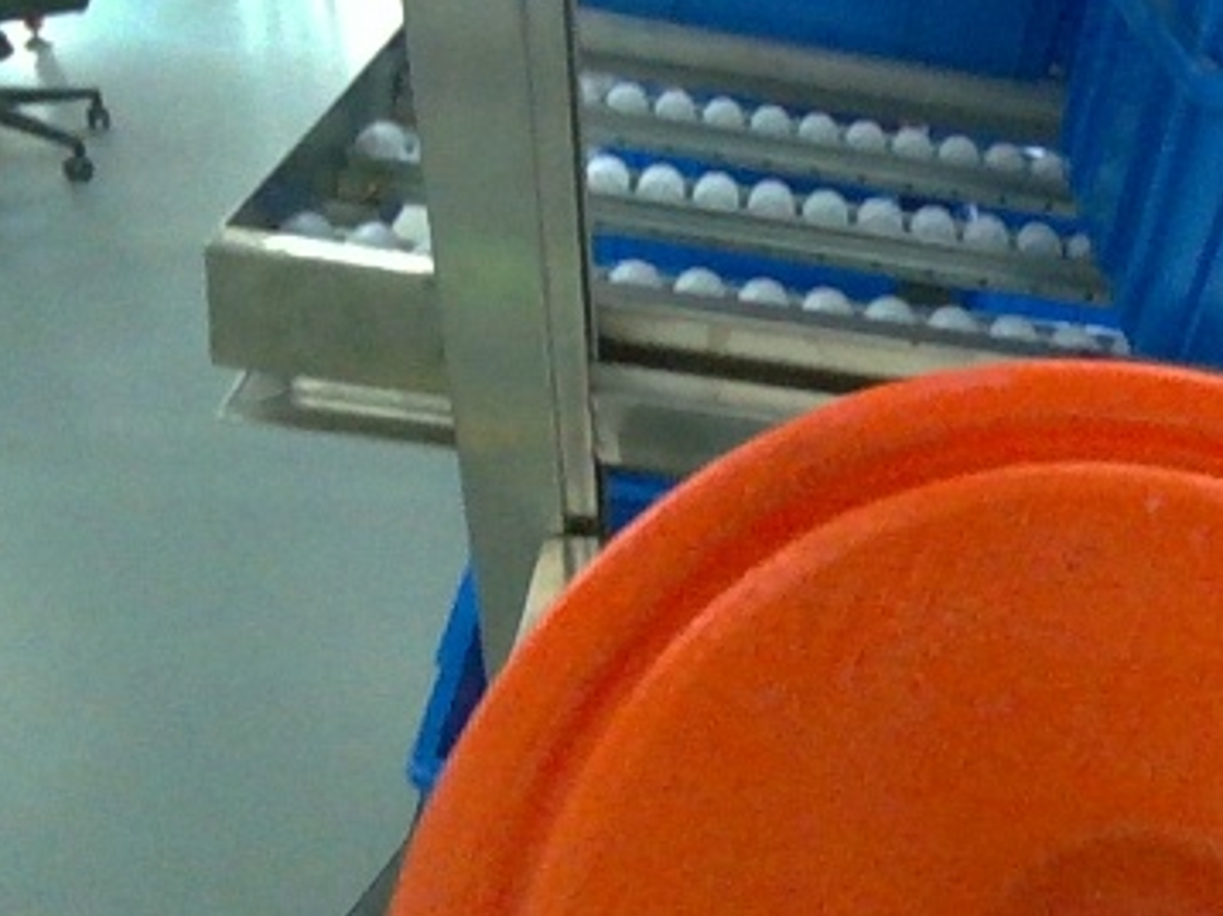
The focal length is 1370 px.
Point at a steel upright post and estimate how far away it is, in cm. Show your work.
Position in the image: (483, 15)
Edge pixels: (414, 86), (573, 68)
Size in pixels = sqrt((573 - 414)^2 + (86 - 68)^2) = 160 px
Real size ≈ 6.5 cm
Distance = focal length * real size / size in pixels = 1370 * 6.5 / 160 = 55.7 cm
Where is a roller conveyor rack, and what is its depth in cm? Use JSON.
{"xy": [715, 182], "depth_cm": 90.2}
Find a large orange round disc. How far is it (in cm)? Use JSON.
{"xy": [1146, 787], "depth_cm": 8.3}
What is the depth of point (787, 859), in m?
0.079
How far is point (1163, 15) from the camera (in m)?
0.764
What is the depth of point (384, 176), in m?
0.860
